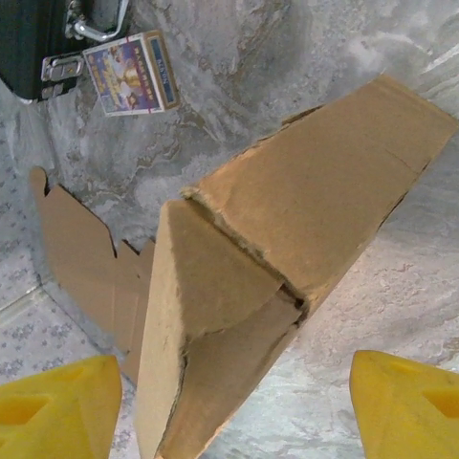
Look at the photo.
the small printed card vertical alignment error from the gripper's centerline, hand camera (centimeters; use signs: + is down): -5.7
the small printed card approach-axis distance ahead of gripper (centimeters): 26.5
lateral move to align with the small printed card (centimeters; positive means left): +8.3
